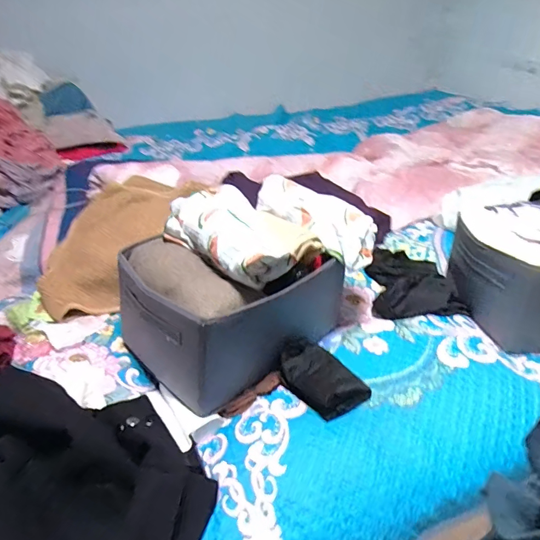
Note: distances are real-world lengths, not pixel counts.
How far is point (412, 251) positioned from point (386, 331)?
317 mm

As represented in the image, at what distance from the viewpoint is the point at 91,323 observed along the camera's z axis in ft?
2.633

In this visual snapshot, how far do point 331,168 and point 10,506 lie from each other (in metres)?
1.172

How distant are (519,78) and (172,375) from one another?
2164mm

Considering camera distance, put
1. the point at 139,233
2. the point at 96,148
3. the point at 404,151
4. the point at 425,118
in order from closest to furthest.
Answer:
1. the point at 139,233
2. the point at 404,151
3. the point at 96,148
4. the point at 425,118

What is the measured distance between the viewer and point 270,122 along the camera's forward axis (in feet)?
6.238

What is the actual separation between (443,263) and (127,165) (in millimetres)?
869

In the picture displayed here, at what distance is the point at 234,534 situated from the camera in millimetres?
513

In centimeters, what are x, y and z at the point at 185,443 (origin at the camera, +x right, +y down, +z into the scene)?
(-12.4, 25.6, 60.9)

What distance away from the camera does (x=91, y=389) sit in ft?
2.175

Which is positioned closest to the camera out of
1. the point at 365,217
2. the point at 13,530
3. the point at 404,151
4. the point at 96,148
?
the point at 13,530

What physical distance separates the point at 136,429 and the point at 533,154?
1.562 m

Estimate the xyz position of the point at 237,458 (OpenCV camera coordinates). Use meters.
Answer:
(-0.046, 0.269, 0.588)

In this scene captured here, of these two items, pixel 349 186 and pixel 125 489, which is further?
pixel 349 186

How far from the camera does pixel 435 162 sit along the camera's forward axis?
4.592ft

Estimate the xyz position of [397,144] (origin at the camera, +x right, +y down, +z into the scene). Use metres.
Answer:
(0.466, -0.456, 1.501)

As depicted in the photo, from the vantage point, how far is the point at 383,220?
112.9 cm

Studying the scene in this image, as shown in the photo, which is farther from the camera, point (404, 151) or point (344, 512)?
point (404, 151)

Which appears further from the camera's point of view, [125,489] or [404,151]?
[404,151]

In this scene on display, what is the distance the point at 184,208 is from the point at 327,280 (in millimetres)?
287

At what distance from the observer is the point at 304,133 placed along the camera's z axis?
1833mm

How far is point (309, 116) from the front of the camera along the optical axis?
2.017 m

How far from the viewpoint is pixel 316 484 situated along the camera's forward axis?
553 millimetres
